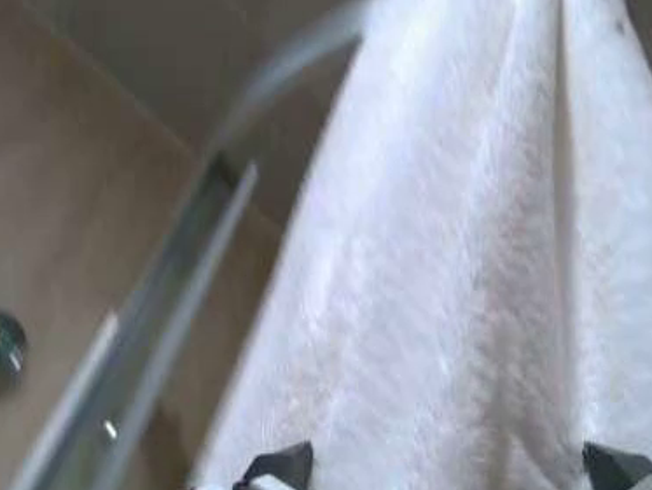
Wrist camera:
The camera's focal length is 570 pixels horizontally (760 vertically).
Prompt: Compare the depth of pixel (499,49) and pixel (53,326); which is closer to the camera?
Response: Pixel (499,49)

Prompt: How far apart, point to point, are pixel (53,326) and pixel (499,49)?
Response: 824 millimeters

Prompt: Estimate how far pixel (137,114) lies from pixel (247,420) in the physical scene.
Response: 1047 millimeters

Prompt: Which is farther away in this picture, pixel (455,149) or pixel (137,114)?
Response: Pixel (137,114)

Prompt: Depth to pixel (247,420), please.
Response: 244 millimeters

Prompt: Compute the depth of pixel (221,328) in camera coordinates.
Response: 1119 millimeters

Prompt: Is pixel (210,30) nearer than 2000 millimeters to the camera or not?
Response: Yes

